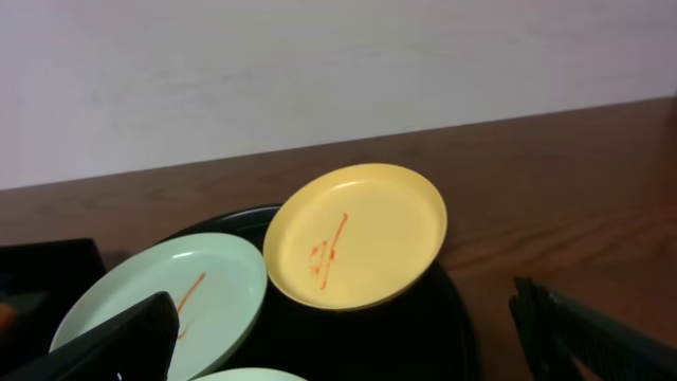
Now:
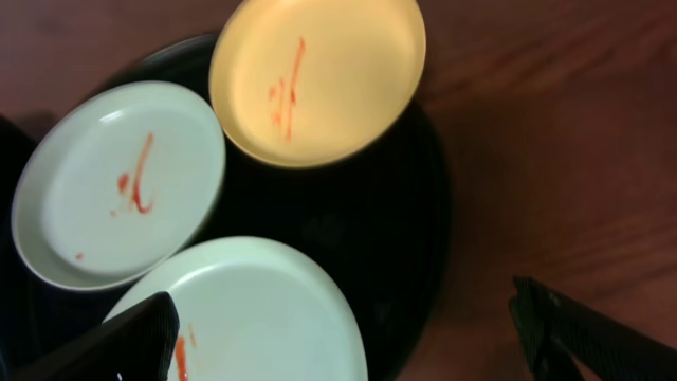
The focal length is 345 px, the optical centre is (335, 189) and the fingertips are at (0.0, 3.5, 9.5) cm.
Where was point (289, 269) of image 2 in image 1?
out of view
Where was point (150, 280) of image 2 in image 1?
out of view
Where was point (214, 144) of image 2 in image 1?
[256, 286]
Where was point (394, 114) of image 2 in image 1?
[417, 269]
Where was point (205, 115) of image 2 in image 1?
[255, 262]
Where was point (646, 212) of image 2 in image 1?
out of view
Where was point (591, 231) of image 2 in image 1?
out of view
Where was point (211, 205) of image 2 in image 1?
[241, 336]
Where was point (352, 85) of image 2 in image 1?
[383, 248]
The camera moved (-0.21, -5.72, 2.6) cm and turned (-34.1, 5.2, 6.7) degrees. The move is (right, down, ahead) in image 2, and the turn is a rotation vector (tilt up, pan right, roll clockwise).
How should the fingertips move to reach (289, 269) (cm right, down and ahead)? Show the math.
Match in image 1: out of view, so can't triangulate
Estimated depth ≈ 23.3 cm
Right of the camera = (x - centre x) * depth / focal length = (289 - 335) * 23.3 / 345 = -3.1 cm
Down from the camera = (y - centre y) * depth / focal length = (269 - 189) * 23.3 / 345 = 5.4 cm
Offset = (right, down, depth) - fingertips = (-3.1, 5.4, 23.3) - (0.0, 3.5, 9.5) = (-3.1, 1.9, 13.8) cm
If I closed now, would that point be between the fingertips? no
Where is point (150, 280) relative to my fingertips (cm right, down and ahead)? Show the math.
Match in image 1: out of view, so can't triangulate
Estimated depth ≈ 24.0 cm
Right of the camera ≈ -13.0 cm
Down from the camera ≈ 6.5 cm
Offset = (right, down, depth) - fingertips = (-13.0, 6.5, 24.0) - (0.0, 3.5, 9.5) = (-13.0, 3.0, 14.5) cm
If I closed now, would that point be between the fingertips? no
